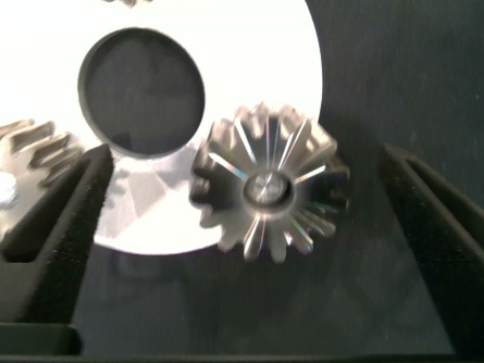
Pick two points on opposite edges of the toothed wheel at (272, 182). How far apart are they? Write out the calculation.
Real size ≈ 4.2 cm
Edge pixels: (195, 177), (343, 188)
Size in pixels = √((343 − 195)² + (188 − 177)²) = 148 px
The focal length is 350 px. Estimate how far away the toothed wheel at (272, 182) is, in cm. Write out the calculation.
Distance from the camera = focal length × real size / size in pixels = 350 × 4.2 / 148 = 9.9 cm
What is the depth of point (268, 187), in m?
0.101
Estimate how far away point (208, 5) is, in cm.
12.4
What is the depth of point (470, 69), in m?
0.131
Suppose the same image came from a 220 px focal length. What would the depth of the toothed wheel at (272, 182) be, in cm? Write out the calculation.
Distance from the camera = focal length × real size / size in pixels = 220 × 4.2 / 148 = 6.2 cm
